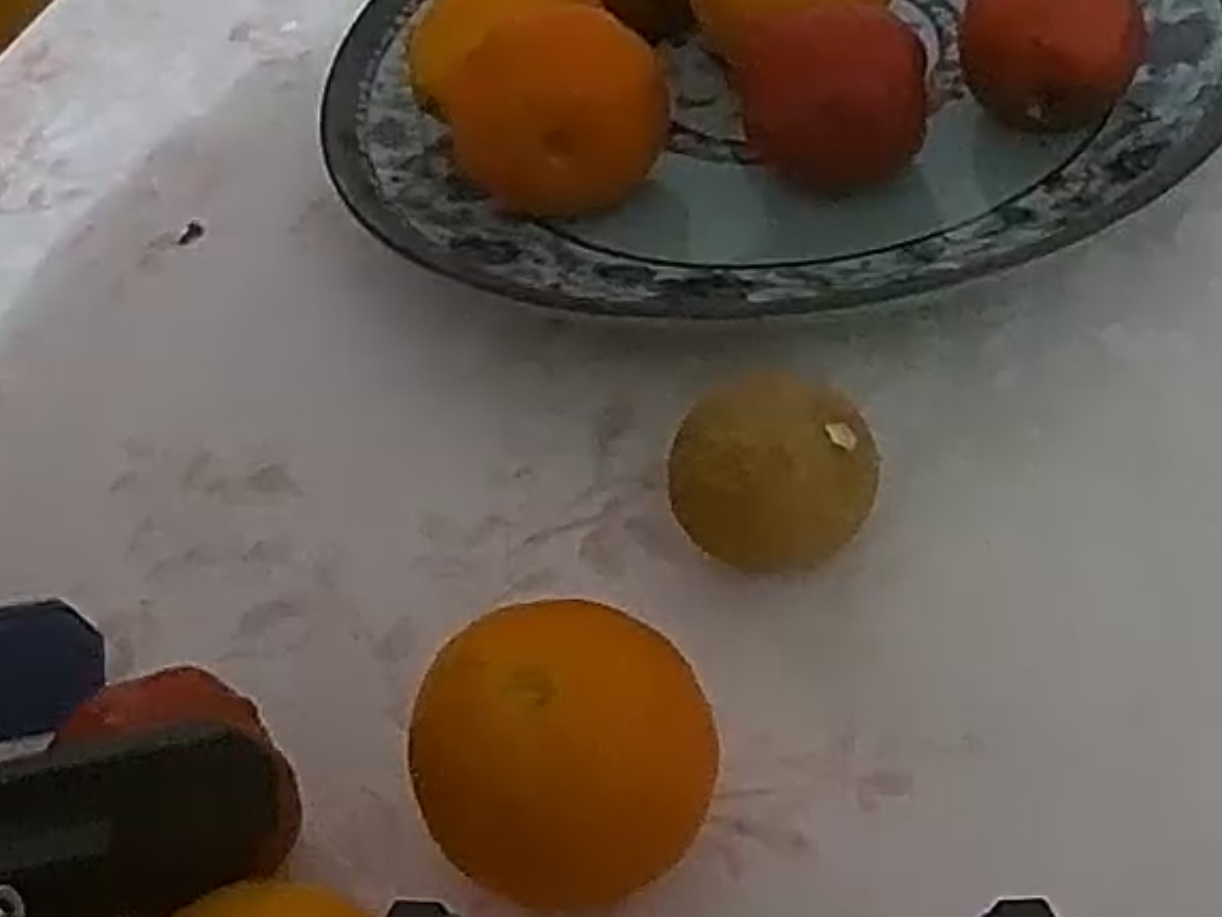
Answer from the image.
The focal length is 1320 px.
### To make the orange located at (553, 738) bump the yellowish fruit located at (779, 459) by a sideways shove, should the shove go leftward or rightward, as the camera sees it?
Rightward.

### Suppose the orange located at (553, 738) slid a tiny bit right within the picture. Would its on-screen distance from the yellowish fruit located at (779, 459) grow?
No.

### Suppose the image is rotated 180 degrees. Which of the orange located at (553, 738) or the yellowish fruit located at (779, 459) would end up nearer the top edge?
The orange.

